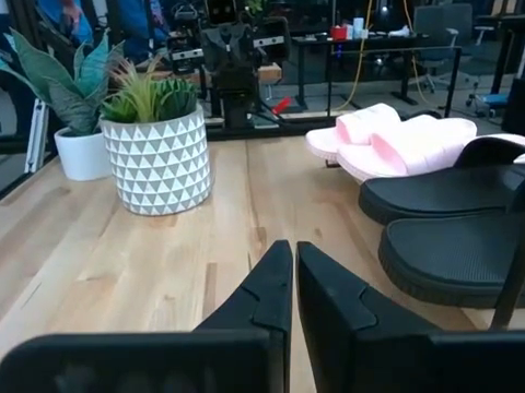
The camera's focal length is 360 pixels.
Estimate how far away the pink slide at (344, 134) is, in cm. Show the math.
True size ≈ 13.0 cm
Endpoints: (310, 150), (396, 111)
Size in the image = sqrt((396 - 310)^2 + (150 - 111)^2) = 94 px
Depth = focal length * true size / size in the image = 360 * 13.0 / 94 = 49.8 cm
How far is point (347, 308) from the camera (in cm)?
6.7
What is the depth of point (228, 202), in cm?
49.6
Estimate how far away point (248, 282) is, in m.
0.077
